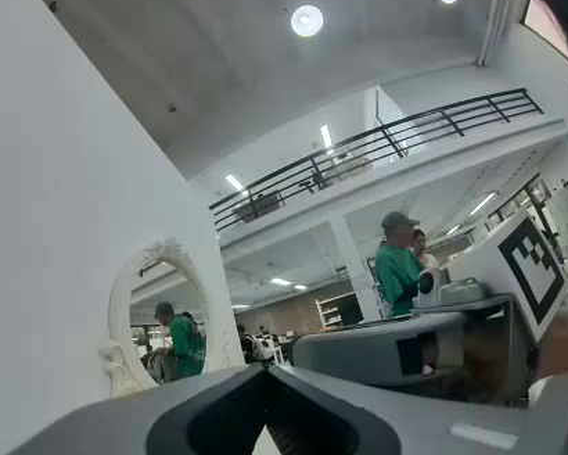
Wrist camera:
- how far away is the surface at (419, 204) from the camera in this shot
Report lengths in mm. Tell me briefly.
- 3664 millimetres or so.
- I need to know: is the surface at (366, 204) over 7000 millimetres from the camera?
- no
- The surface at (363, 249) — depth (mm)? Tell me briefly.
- About 4700 millimetres from the camera.
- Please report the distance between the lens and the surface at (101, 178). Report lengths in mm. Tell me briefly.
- The surface at (101, 178) sits about 698 millimetres away.
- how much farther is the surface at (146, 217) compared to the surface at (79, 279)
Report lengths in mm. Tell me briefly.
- 416 millimetres more distance.
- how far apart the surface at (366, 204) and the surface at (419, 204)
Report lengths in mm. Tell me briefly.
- approx 1328 millimetres
